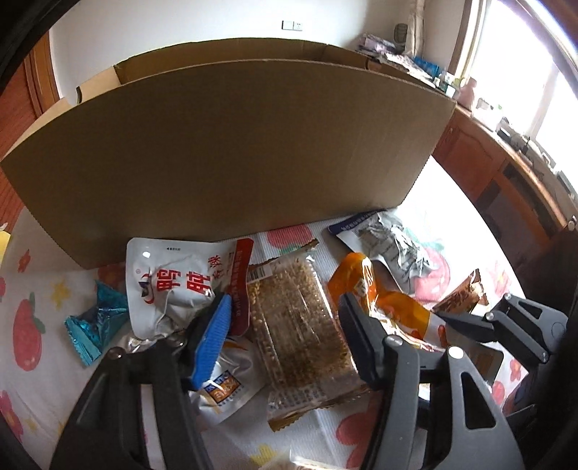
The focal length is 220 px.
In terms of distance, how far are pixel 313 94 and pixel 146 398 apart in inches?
6.96

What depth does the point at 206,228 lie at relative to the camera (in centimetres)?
14.3

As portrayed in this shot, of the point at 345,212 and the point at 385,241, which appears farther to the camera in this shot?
the point at 345,212

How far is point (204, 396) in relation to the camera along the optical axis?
0.09 m

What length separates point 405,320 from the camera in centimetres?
12.2

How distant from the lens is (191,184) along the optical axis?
0.11 metres

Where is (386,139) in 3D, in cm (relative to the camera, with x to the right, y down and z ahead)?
(6.4, -6.5, 12.2)

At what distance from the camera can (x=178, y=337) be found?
2.94 inches

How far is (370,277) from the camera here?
0.13m

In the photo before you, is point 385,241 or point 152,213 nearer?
point 152,213

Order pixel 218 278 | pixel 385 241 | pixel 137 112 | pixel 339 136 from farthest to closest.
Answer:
pixel 385 241
pixel 218 278
pixel 339 136
pixel 137 112

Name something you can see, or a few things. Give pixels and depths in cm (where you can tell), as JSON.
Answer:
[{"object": "cardboard box", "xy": [231, 152], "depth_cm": 10.1}, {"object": "clear cracker pack", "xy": [300, 325]}]

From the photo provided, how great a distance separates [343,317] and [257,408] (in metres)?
0.07

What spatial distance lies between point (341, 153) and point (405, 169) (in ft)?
0.23

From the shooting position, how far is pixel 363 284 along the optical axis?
0.409ft

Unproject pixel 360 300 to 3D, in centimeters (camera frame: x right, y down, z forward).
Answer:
(4.3, 3.5, 12.1)

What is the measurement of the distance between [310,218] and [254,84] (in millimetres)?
114

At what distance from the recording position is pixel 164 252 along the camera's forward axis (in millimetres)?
133
